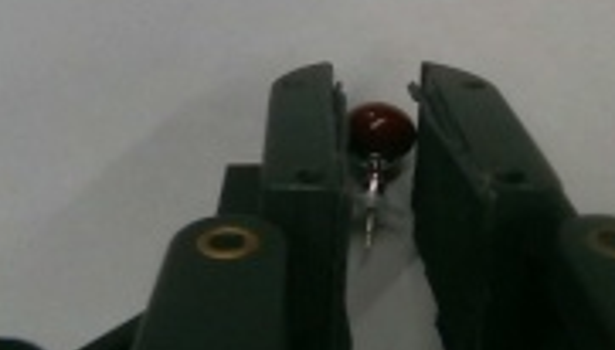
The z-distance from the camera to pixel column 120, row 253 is 4.4 inches.
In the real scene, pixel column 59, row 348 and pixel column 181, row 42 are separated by 2.0 inches, point to point.
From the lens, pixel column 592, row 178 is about 4.6 inches away.
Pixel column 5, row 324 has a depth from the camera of 4.3 inches.
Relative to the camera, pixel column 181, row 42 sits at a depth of 4.8 inches.
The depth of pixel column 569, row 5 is 5.0 inches.
